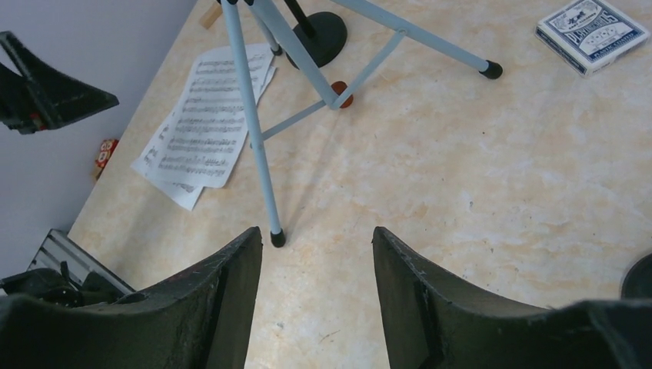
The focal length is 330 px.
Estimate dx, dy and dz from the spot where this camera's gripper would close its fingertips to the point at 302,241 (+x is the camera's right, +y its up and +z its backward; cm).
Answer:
(-2.9, -5.5, -30.9)

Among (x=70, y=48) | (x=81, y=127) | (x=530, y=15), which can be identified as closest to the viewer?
(x=530, y=15)

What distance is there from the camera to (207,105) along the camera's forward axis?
644 mm

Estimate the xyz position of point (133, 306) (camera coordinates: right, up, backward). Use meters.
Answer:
(-0.037, -0.023, -0.063)

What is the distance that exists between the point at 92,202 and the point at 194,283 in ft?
2.525

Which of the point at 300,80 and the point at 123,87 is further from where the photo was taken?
the point at 123,87

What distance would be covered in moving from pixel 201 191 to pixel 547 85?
52.7cm

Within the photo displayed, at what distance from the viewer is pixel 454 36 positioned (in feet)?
1.536

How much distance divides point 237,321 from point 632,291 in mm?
358

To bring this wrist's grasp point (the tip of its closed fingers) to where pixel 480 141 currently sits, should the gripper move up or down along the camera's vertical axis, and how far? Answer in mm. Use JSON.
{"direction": "up", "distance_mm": 76}

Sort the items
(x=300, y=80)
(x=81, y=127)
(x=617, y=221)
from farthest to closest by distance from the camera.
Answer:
(x=81, y=127) → (x=300, y=80) → (x=617, y=221)

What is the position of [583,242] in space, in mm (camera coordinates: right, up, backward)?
(256, -55, -327)

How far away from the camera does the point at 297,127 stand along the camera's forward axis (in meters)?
0.532

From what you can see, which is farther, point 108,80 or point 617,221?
point 108,80

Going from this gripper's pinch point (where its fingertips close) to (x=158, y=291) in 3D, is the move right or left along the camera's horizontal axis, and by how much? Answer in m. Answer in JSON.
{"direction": "left", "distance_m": 0.036}

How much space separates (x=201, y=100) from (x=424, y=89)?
1.418 ft

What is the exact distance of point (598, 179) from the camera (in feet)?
1.113

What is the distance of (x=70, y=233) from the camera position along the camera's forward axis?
0.693 meters

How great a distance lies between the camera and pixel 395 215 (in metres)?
0.416

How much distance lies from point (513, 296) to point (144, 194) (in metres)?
0.625

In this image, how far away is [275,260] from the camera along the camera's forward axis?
1.527 feet

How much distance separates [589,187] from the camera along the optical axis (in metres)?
0.340

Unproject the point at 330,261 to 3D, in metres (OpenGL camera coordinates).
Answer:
(0.006, -0.097, -0.431)

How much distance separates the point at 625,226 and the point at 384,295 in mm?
330

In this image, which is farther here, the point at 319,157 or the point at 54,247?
the point at 54,247

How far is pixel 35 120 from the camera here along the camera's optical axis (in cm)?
36.7

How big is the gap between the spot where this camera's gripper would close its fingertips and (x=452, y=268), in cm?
27.2
